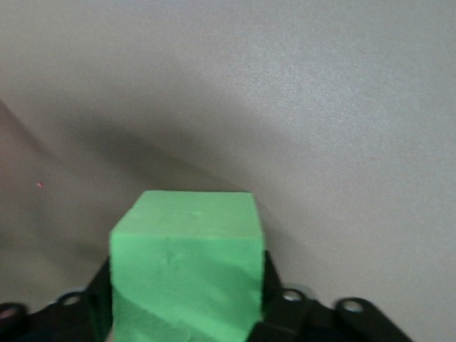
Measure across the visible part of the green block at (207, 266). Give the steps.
Real size ~ 5.7 cm
Opposite edges: (110, 266), (263, 266)
Apparent size = 263 - 110 = 153 px
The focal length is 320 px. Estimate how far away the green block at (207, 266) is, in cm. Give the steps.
Depth = focal length * real size / apparent size = 320 * 5.7 / 153 = 11.9 cm
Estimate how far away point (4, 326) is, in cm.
9.6
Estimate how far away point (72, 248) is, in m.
0.183
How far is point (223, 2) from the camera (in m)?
0.157
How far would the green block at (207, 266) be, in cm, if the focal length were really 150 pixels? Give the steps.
Depth = focal length * real size / apparent size = 150 * 5.7 / 153 = 5.6 cm
